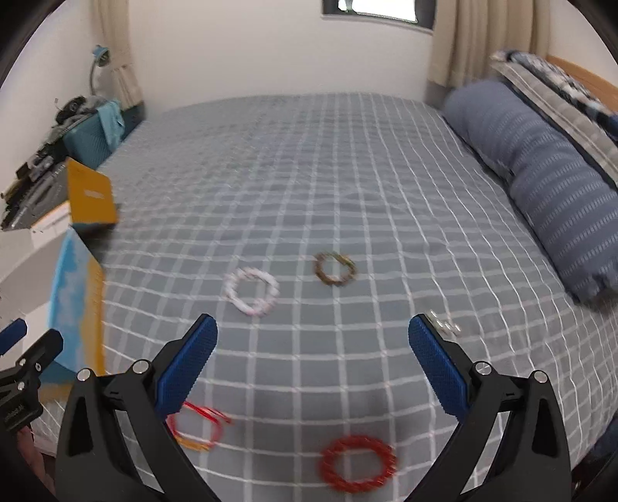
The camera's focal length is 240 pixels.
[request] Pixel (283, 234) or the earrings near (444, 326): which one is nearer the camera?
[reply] The earrings near (444, 326) is nearer.
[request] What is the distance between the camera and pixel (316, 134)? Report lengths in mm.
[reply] About 684 millimeters.
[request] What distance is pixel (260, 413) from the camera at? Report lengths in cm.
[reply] That's 19.9 centimeters.
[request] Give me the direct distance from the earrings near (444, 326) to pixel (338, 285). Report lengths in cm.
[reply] My estimate is 15.2 centimeters.
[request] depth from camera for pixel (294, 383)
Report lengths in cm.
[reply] I'd estimate 22.4 centimeters.
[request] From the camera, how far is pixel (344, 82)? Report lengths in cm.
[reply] Around 84.6 centimeters.
